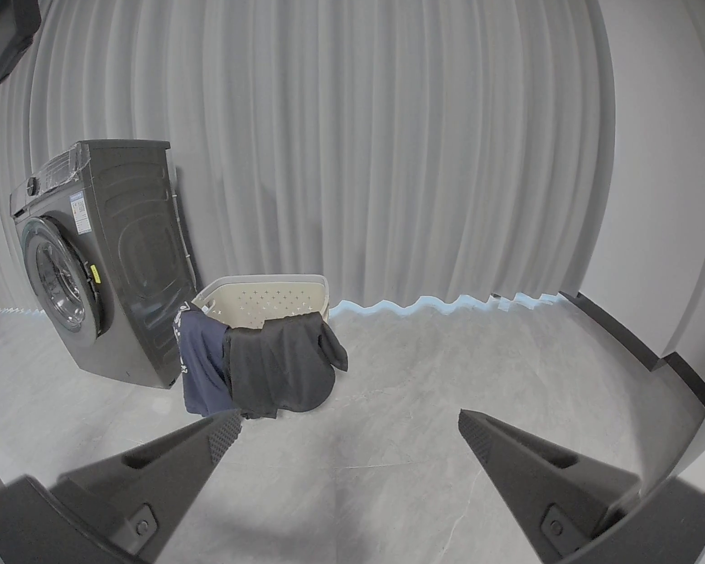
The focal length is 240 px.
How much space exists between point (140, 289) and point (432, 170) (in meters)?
1.159

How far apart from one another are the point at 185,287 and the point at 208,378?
51.6 centimetres

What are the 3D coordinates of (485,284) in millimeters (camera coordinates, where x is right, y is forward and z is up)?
(714, 1181, -9)

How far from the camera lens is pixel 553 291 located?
1241 mm

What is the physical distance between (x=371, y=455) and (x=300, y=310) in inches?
19.36

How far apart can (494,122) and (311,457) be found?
143.4 centimetres

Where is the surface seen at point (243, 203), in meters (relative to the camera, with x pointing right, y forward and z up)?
(-0.474, 0.954, 0.349)

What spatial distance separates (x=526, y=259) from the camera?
1108 millimetres

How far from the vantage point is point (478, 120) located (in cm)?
80.8

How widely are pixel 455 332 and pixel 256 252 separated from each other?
1012 millimetres

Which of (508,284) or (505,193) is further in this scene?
(508,284)

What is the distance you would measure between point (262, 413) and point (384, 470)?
355mm

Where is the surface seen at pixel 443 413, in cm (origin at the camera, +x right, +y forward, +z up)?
(28.9, 65.3, -41.1)

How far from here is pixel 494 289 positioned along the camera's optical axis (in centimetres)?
122.4

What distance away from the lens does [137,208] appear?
0.559 m

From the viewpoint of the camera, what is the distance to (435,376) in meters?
0.798

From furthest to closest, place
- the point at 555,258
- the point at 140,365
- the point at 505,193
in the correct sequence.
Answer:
the point at 555,258 > the point at 505,193 > the point at 140,365

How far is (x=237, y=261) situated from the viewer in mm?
1013

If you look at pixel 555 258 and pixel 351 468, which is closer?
pixel 351 468

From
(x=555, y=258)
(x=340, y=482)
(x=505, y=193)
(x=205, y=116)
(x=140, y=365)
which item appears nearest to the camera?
(x=340, y=482)

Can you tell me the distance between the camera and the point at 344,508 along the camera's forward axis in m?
0.411

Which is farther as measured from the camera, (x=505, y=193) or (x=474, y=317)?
(x=474, y=317)

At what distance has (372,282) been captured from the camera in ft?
3.722
